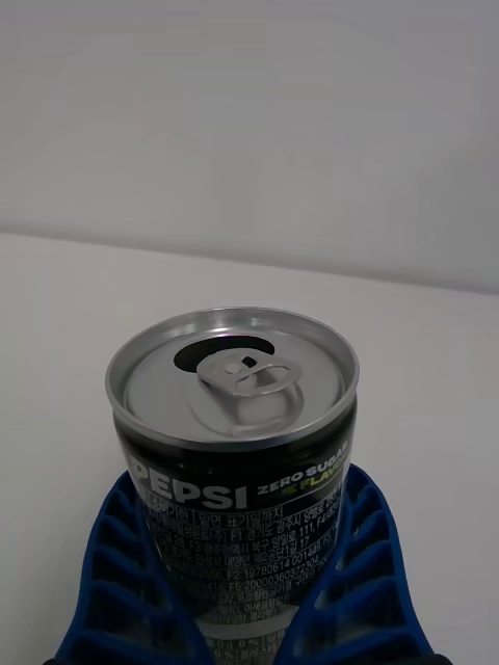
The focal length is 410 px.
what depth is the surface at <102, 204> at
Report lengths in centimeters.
approximately 31.3 centimeters

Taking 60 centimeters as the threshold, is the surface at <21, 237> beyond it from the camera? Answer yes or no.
no

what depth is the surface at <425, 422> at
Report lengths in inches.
approximately 8.8 inches

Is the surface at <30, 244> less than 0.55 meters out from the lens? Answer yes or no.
yes

